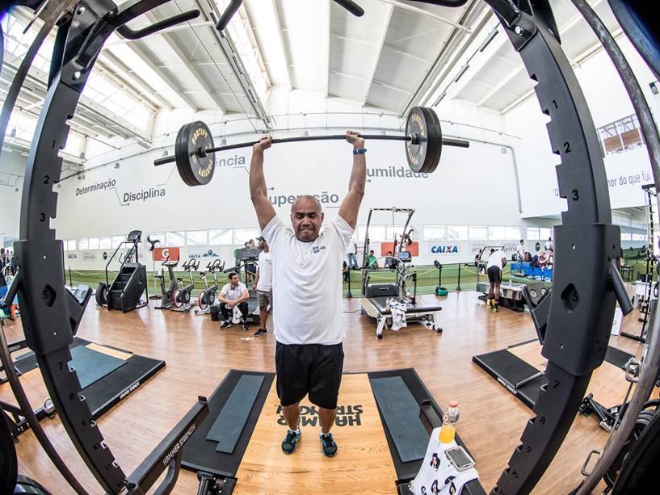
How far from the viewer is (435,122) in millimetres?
2102

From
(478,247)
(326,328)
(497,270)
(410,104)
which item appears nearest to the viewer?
(326,328)

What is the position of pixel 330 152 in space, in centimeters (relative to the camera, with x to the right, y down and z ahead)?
(0, -391, 1072)

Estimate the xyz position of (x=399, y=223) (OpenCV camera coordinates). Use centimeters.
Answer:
(282, -99, 1085)

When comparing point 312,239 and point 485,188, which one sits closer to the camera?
point 312,239

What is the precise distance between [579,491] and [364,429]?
1.52 meters

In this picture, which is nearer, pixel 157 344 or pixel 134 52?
pixel 157 344

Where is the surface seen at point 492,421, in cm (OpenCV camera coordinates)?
(132, 142, 219)

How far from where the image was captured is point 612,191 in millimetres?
8283

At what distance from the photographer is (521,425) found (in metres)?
2.12

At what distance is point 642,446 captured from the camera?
63cm

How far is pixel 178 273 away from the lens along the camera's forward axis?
1177cm

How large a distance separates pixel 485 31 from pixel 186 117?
11.4 meters

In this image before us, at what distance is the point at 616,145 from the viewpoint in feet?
26.6

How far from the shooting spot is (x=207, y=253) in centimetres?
1098

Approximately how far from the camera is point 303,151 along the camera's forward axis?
10679 mm

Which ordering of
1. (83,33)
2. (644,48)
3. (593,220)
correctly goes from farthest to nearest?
1. (83,33)
2. (593,220)
3. (644,48)

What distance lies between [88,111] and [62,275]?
11.7 m

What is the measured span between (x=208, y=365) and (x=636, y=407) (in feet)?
11.4

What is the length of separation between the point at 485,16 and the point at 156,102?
470 inches

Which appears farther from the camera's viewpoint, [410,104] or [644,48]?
[410,104]

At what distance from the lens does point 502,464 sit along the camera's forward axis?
176 centimetres

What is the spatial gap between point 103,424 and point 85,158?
55.2ft
